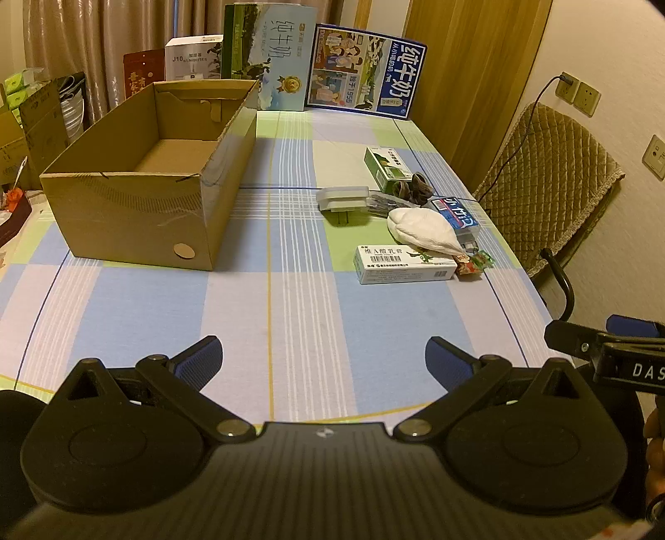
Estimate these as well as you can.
the white cloth depth: 381 millimetres.
width (the white cloth): 96 millimetres.
lens-to-cardboard box at 146,186 distance: 251 millimetres.
